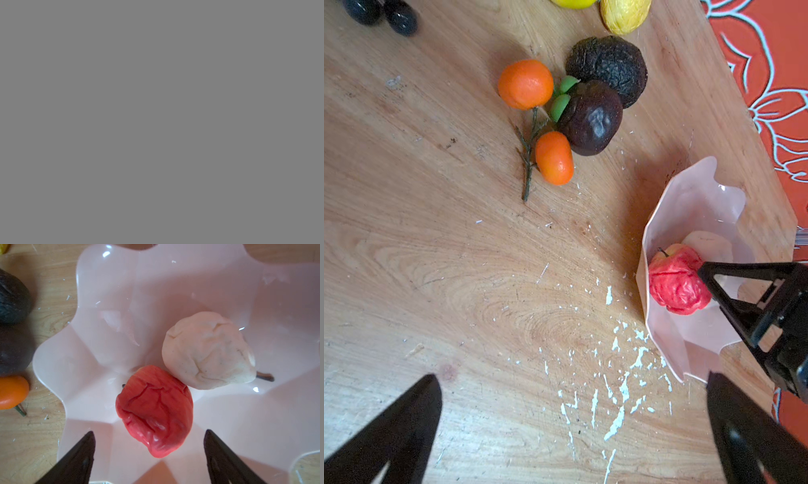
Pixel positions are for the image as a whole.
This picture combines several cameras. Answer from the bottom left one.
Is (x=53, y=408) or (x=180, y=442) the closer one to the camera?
(x=180, y=442)

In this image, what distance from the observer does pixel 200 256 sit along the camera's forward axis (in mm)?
117

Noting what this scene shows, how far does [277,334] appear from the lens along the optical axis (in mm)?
132

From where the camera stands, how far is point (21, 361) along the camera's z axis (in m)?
0.153

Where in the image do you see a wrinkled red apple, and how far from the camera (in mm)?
(154, 410), 110 mm

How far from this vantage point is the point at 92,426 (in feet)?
0.464

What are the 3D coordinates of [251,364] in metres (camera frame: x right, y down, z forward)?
(0.075, 0.000, 0.117)

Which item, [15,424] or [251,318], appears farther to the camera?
[15,424]

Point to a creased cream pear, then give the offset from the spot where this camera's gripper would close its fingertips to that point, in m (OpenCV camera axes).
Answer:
[208, 352], offset (0.044, -0.056, 0.009)

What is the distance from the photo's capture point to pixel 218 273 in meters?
0.124

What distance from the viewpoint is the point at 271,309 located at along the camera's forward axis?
0.418 ft

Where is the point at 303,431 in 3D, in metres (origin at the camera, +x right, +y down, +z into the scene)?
(0.121, 0.054, 0.126)

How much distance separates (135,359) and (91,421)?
0.081m

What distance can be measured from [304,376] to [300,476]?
13.8 centimetres

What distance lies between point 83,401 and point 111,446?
0.055m

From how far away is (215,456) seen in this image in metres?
0.084

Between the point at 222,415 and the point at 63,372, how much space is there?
17.5 cm

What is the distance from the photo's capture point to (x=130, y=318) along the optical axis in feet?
0.486

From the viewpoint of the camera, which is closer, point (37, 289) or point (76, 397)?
point (76, 397)
